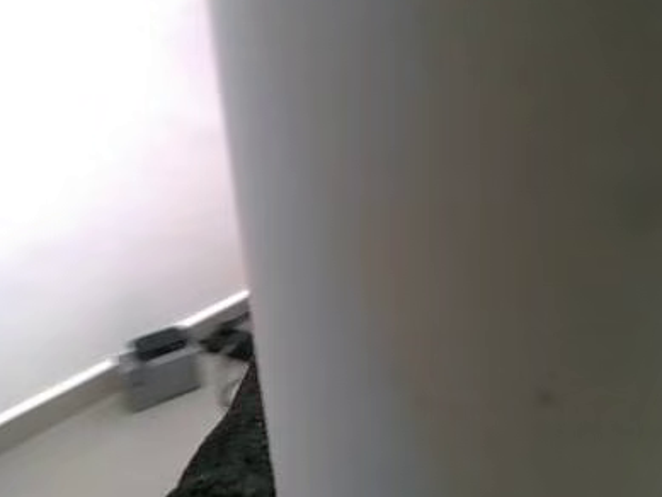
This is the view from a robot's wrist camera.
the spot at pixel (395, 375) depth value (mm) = 57
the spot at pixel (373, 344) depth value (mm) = 56
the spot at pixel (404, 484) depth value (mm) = 59
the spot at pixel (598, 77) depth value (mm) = 43
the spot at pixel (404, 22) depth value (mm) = 46
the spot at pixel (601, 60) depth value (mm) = 43
